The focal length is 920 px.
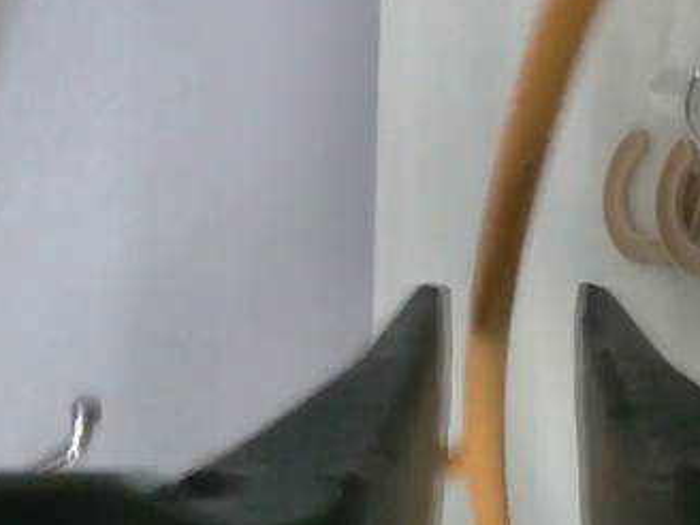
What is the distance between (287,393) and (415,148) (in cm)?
25.3

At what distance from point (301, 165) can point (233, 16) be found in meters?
0.14

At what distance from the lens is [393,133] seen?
777 mm

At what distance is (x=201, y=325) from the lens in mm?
817

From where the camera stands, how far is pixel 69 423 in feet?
2.54

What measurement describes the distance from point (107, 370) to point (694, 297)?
501 millimetres

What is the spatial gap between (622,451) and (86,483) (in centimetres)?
6.0

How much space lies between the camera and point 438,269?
71.8 cm

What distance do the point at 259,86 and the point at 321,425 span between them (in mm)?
771

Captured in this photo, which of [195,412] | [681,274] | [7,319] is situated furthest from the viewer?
[195,412]

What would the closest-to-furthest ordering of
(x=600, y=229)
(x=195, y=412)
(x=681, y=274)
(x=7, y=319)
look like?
(x=681, y=274)
(x=600, y=229)
(x=7, y=319)
(x=195, y=412)

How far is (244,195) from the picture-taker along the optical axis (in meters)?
0.83

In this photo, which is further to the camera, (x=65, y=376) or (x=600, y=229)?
(x=65, y=376)

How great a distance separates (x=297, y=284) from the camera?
851 mm

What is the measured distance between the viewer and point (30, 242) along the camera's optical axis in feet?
2.51

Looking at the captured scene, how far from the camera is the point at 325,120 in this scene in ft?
2.83

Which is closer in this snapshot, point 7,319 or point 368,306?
point 7,319

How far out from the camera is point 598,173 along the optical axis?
52.0 centimetres

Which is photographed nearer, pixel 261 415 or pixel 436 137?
pixel 436 137

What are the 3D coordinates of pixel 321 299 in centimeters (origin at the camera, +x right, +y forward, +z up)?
(-2.2, 85.9, -3.3)

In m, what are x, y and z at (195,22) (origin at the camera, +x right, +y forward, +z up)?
(-0.130, 0.817, 0.208)

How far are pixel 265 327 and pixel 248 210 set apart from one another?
10.4cm

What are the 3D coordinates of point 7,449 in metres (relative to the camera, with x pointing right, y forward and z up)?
(-0.250, 0.759, -0.138)
